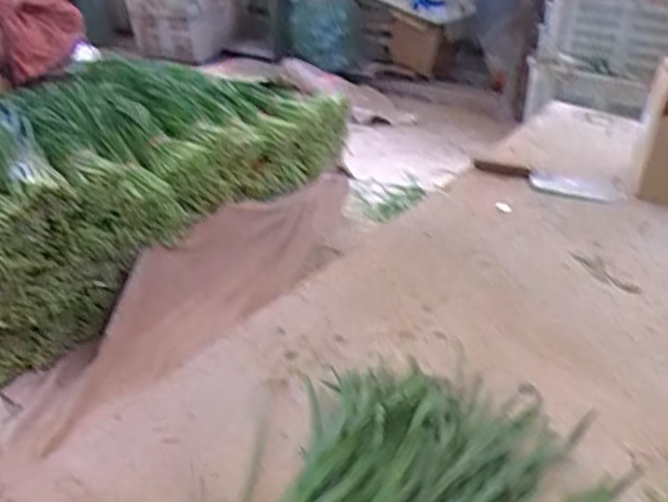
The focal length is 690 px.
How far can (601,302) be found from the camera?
3.024ft

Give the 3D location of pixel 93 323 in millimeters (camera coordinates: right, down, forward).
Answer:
(-473, 142, 1360)

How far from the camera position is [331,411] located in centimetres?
67.3

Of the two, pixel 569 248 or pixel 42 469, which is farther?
pixel 569 248

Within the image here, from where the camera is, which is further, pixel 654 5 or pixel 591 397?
pixel 654 5

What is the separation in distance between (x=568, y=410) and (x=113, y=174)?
0.863 meters

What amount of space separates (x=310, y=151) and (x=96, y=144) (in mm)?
499

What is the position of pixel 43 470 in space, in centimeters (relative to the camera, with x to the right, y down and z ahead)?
(-24.0, 18.1, 57.2)

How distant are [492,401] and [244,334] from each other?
272 millimetres

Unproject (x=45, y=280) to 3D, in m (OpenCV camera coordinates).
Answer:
(-0.492, 0.050, 1.178)

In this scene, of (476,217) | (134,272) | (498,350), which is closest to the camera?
(498,350)

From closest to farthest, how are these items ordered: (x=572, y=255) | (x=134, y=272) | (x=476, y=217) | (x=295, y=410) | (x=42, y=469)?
(x=42, y=469)
(x=295, y=410)
(x=572, y=255)
(x=476, y=217)
(x=134, y=272)

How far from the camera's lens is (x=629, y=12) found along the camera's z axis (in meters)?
2.352

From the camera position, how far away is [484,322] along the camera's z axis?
2.762ft

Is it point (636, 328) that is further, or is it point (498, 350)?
point (636, 328)

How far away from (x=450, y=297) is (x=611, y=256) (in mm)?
314

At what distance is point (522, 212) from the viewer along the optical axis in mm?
1184

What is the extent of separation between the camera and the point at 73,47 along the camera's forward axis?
6.665 feet

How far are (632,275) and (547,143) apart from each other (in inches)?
20.04

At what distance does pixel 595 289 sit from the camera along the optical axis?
0.949 meters

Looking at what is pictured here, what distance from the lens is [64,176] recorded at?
3.825 feet

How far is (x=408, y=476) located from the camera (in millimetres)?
578

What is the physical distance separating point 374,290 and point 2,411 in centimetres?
69.9
